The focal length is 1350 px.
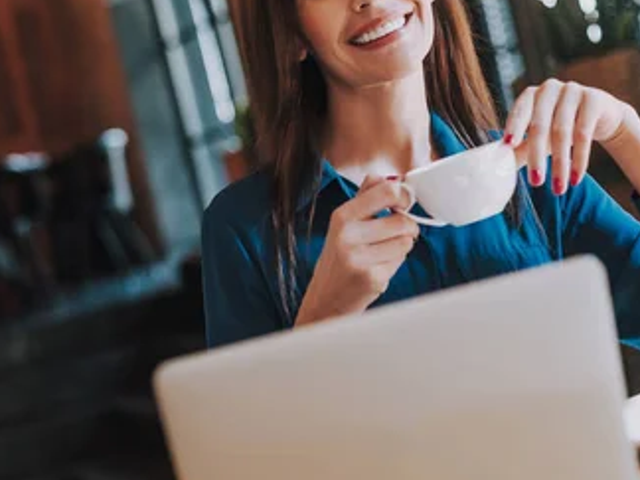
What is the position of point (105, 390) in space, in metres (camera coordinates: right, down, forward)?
(-0.98, 0.69, 6.17)

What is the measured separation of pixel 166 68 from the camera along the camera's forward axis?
913cm

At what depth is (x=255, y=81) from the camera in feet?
5.06

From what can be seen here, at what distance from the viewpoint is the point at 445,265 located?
59.9 inches

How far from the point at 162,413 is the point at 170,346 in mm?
5369

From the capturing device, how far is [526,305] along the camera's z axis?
0.81 m

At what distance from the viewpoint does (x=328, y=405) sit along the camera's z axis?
0.81 m

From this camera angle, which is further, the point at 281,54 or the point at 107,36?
the point at 107,36

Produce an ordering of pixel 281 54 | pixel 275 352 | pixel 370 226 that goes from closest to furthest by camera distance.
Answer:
pixel 275 352 → pixel 370 226 → pixel 281 54

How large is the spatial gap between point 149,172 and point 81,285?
110 centimetres

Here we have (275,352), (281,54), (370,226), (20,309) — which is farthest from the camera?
(20,309)

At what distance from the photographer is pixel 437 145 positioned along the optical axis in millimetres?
1567

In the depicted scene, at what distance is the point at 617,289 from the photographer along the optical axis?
4.97 feet

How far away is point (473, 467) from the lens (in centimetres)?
83

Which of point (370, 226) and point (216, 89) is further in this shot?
point (216, 89)

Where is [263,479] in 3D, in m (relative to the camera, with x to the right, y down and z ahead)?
(-0.03, 0.15, 0.82)

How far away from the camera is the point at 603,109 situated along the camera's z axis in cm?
127

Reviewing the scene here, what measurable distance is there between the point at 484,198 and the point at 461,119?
55 cm

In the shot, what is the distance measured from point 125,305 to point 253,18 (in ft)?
16.9

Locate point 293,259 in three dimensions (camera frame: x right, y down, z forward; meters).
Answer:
(-0.03, 0.02, 1.54)

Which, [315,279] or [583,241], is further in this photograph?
[583,241]

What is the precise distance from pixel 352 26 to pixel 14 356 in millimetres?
5077

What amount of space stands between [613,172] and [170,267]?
17.5ft
